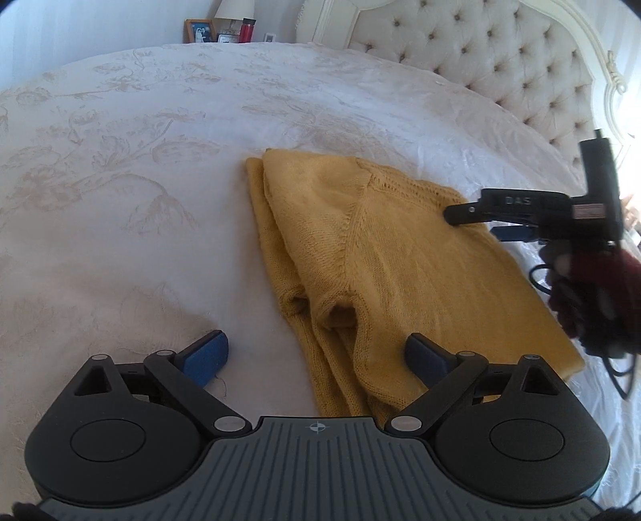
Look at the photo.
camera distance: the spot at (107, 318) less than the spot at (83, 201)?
yes
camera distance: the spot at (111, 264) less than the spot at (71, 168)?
yes
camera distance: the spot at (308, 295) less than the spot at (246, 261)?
yes
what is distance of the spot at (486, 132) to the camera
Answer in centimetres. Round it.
74cm
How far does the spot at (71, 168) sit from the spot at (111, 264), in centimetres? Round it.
12cm
